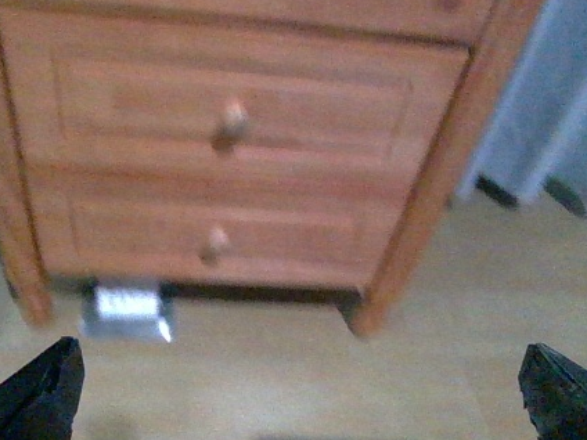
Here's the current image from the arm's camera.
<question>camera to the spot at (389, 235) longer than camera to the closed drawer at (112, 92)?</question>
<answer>yes</answer>
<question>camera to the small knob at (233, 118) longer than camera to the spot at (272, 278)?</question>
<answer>no</answer>
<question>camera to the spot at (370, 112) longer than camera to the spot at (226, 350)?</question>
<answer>no</answer>
